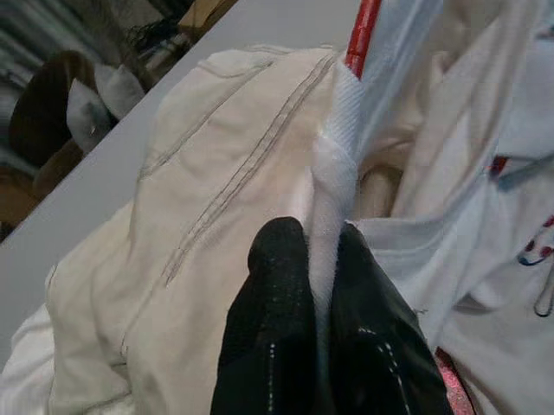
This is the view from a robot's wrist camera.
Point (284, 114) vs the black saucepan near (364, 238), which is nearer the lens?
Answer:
not in the image
What's the range from the camera to point (490, 266)? Use cm.
Answer:
16 cm
How far away from the viewer does the white hem near (333, 173) sit? Use cm.
Answer:
7 cm
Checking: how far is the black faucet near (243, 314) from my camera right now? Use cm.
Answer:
black faucet not found
Is point (479, 273) farther from the camera than point (320, 211), or is it the other way around?
Answer:
point (479, 273)
